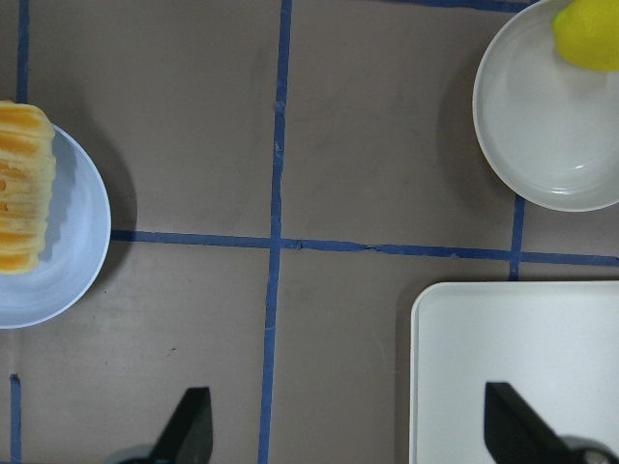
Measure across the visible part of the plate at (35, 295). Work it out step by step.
Physical size ~ 16.3 cm
Opposite edges: (30, 325), (91, 161)
Apparent size = sqrt((91 - 30)**2 + (325 - 161)**2) = 175 px
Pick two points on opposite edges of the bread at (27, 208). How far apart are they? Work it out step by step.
Physical size ~ 14.7 cm
Opposite edges: (27, 104), (27, 271)
Apparent size = 271 - 104 = 167 px
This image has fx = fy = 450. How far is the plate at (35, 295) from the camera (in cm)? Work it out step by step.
Distance from the camera = focal length * physical size / apparent size = 450 * 16.3 / 175 = 41.9 cm
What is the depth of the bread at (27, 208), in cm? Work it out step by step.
Distance from the camera = focal length * physical size / apparent size = 450 * 14.7 / 167 = 39.6 cm
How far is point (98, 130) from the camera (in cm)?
42.7
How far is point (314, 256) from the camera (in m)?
0.44
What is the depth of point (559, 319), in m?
0.45
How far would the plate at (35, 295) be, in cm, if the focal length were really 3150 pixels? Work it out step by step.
Distance from the camera = focal length * physical size / apparent size = 3150 * 16.3 / 175 = 293.4 cm
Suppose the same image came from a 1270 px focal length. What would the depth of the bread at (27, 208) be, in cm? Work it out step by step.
Distance from the camera = focal length * physical size / apparent size = 1270 * 14.7 / 167 = 111.8 cm
